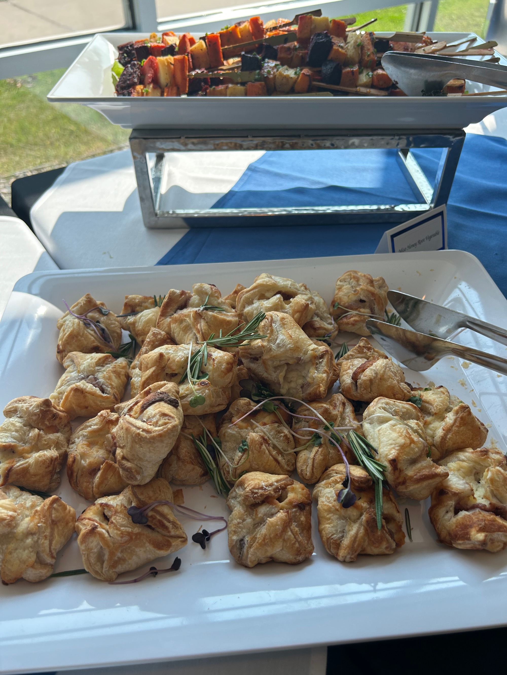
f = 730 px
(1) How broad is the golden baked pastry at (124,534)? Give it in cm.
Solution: I'd put it at 6.3 cm.
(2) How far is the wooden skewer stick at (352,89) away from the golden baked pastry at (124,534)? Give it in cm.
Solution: Straight line: 51.2 cm.
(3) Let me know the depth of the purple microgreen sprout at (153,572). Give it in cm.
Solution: Maybe 46.1 cm.
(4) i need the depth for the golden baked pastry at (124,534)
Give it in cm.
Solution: Maybe 45.4 cm.
